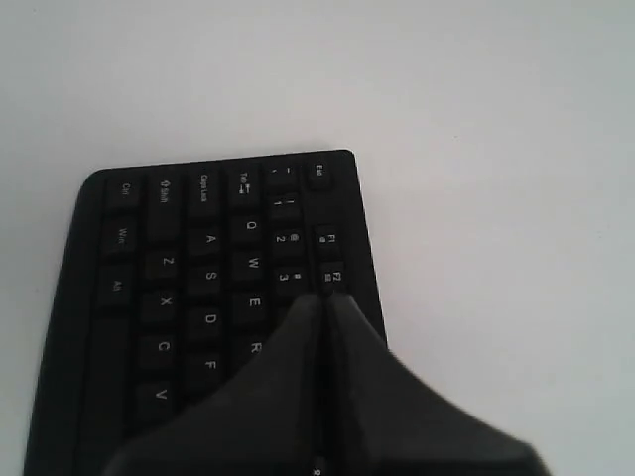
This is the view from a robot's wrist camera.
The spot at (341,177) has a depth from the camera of 0.24 m.
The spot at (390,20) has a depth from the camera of 0.33 m.
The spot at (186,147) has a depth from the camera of 0.27 m.
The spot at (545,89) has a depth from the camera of 0.30 m.
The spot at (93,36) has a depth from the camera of 0.31 m.
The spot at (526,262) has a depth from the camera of 0.25 m.
